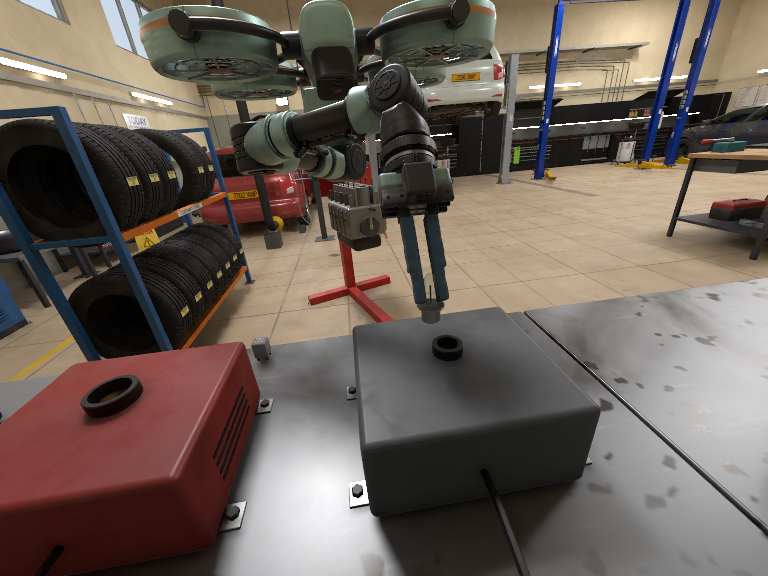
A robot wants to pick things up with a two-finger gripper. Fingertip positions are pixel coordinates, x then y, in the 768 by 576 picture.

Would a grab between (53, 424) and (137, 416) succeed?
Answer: No

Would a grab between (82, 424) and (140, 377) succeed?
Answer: Yes

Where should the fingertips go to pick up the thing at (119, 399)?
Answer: [[73, 419], [152, 380]]

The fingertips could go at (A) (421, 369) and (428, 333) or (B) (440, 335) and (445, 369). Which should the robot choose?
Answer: B

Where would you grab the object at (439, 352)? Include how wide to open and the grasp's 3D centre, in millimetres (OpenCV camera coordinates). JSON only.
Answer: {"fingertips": [[424, 349], [472, 352]], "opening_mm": 60, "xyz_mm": [81, 80, 395]}

